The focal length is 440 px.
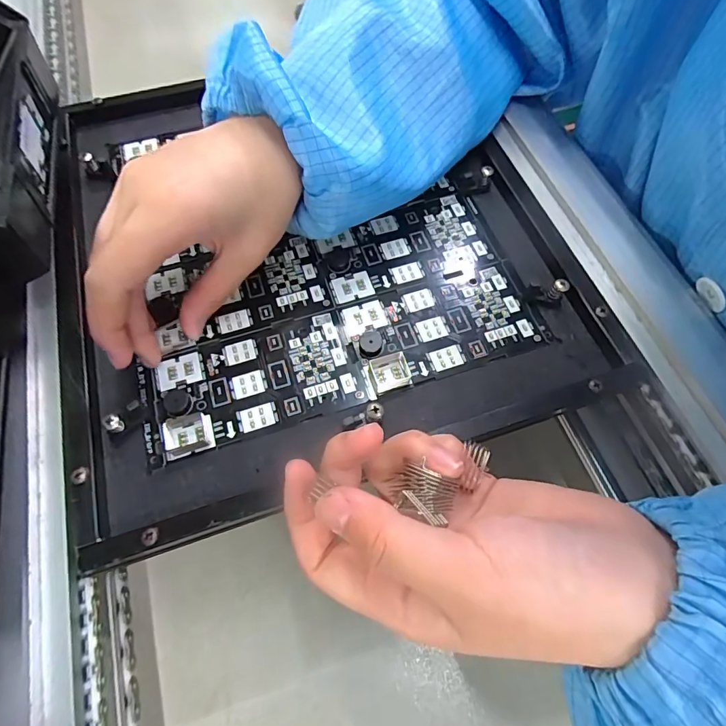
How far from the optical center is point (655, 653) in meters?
0.116

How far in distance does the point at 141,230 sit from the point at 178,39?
0.529 meters

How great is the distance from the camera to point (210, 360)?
22.8cm

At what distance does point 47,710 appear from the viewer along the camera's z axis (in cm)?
16.4

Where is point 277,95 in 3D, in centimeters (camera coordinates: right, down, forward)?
(-3.5, -10.9, 17.9)

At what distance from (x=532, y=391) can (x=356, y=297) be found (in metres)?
0.103

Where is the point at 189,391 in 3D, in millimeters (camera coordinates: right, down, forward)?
(-86, 14, 220)

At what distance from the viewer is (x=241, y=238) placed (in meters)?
0.199

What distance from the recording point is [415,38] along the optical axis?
0.759 ft

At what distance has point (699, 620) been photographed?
0.368ft

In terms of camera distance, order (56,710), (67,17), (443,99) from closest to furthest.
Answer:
(56,710) < (443,99) < (67,17)

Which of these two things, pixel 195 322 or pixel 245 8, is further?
pixel 245 8

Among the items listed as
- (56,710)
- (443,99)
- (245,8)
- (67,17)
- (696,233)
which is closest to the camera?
(56,710)

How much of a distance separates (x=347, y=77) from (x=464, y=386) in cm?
15.9

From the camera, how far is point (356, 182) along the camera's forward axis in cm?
19.8

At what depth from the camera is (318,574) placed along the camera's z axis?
158 millimetres

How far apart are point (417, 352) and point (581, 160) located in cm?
17.5

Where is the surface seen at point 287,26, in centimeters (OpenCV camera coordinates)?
(-10.0, -44.6, 58.0)

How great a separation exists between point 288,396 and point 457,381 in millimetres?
84

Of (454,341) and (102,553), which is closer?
(102,553)

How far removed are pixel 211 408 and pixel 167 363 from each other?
0.117ft

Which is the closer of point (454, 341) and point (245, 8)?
point (454, 341)

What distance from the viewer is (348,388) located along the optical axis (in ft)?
0.724
